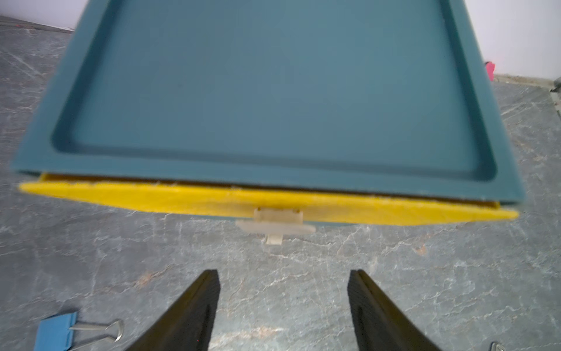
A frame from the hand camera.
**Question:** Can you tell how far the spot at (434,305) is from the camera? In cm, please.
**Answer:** 26.6 cm

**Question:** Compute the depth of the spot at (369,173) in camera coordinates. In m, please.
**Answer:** 0.070 m

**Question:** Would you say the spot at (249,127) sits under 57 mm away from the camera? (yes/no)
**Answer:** No

